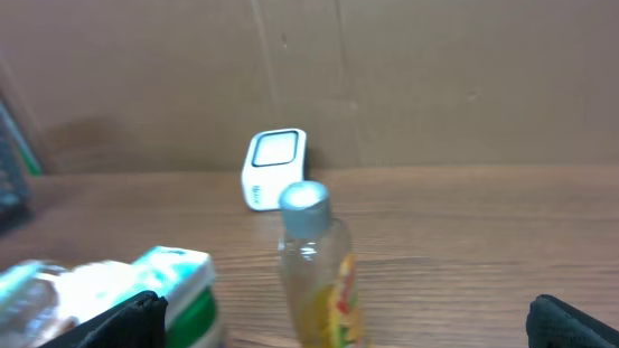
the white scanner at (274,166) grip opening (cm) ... 9.4
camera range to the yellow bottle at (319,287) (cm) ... 22.3
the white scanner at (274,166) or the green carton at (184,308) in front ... green carton
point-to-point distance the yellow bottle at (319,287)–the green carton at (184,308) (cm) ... 10.2
